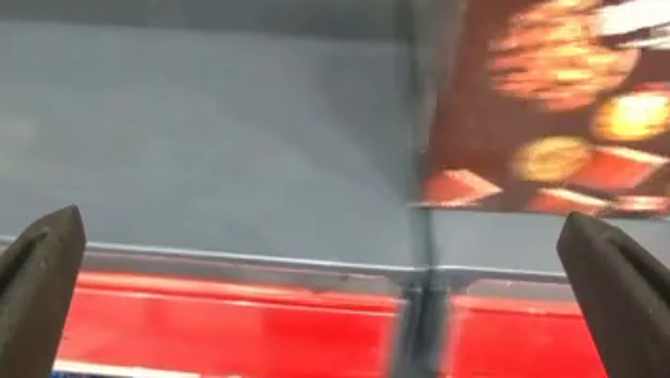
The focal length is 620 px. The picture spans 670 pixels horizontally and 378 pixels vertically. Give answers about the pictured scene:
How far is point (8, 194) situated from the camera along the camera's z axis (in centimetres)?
22.1

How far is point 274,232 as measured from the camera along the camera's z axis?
216mm

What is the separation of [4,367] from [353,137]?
0.610ft

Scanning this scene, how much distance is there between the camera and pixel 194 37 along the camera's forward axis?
11.60 inches

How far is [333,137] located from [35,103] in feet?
0.416

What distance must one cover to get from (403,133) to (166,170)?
0.095m

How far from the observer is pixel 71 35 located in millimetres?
291

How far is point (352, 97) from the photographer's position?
270 millimetres

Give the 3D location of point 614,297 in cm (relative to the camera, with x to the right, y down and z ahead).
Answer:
(4.6, 1.8, 10.5)

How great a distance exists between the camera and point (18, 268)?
3.78 inches

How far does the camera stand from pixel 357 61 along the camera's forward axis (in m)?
0.287

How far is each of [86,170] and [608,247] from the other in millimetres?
188

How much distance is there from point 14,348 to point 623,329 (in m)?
0.094

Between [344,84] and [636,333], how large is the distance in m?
0.195

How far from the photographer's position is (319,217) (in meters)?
0.223

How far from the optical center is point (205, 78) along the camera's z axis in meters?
0.274

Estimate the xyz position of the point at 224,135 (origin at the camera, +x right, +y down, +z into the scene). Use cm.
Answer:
(-4.5, -2.1, 25.0)

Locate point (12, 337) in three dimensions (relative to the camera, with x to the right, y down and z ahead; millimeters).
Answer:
(-46, 21, 84)
